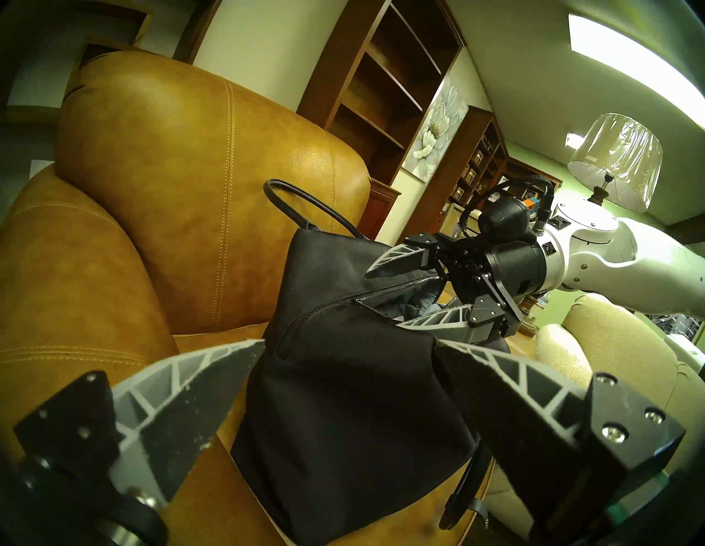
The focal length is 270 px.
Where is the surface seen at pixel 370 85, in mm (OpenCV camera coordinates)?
(143, -1324, 1786)

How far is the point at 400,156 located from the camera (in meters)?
2.157

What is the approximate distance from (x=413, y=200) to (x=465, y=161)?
0.770m

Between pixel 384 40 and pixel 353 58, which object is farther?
pixel 384 40

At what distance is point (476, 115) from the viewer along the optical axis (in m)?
2.949

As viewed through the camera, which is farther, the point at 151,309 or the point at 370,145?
the point at 370,145

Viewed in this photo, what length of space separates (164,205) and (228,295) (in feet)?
0.652

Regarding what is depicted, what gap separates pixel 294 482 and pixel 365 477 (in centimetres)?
7.0

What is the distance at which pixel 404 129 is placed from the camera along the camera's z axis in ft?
6.952

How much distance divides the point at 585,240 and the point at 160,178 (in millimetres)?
587

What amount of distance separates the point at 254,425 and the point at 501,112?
4.397 metres

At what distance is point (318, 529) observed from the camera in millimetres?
228

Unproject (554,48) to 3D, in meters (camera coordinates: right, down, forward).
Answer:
(1.591, -1.741, 1.578)

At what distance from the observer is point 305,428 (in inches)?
9.23

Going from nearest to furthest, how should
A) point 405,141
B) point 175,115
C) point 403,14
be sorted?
point 175,115, point 403,14, point 405,141

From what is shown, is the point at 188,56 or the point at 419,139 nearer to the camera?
the point at 188,56

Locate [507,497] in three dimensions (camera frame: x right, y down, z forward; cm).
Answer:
(53.8, 77.3, 74.6)

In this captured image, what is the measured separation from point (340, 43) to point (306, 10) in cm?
26.6

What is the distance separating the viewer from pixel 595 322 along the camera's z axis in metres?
1.068

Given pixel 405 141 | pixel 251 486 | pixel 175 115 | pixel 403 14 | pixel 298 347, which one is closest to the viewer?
pixel 298 347

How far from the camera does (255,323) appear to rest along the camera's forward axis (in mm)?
587

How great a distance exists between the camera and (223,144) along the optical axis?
453 millimetres

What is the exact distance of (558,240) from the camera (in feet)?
0.833
